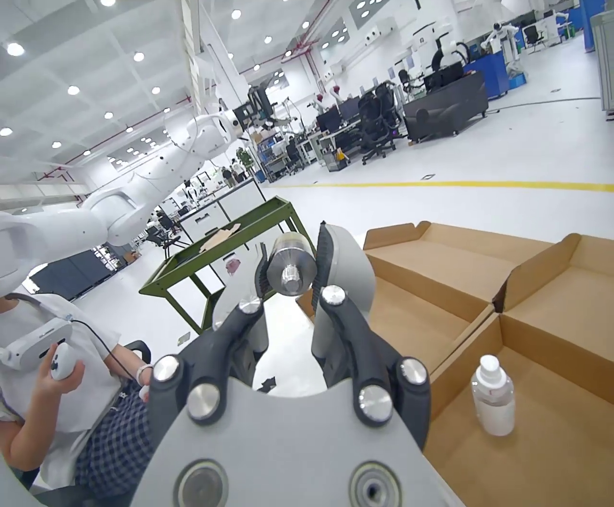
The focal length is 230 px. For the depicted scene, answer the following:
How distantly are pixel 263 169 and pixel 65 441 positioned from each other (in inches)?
261.43

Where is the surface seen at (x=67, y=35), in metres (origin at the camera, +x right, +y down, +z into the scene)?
(-3.669, -3.323, 3.227)

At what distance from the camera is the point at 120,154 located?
6790 mm

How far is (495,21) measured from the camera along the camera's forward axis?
437.4cm

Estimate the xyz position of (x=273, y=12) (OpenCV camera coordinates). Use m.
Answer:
(-0.564, -5.624, 5.309)

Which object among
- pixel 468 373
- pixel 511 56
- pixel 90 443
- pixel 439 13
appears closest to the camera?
pixel 468 373

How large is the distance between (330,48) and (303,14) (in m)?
1.330

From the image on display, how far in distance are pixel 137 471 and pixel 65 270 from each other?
21.107ft

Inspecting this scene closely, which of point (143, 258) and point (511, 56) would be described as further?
point (143, 258)

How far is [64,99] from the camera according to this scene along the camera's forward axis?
451.1 centimetres

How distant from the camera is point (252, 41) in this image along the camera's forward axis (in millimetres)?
6016

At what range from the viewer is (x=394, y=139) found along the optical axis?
4652 millimetres

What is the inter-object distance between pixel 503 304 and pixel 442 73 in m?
4.292

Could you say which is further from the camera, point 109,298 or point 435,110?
point 109,298

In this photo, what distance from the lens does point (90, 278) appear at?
5162 mm

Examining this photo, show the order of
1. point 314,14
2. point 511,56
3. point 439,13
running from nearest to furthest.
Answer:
point 511,56, point 439,13, point 314,14

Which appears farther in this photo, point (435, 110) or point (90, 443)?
point (435, 110)

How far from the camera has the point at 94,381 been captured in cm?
59.3

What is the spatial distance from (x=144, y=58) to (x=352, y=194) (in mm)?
5553

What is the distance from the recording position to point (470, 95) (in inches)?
127.79

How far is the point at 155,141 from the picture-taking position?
22.983 ft

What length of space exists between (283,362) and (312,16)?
28.639ft

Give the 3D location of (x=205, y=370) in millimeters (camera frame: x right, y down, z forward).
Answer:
(-26, 37, 64)
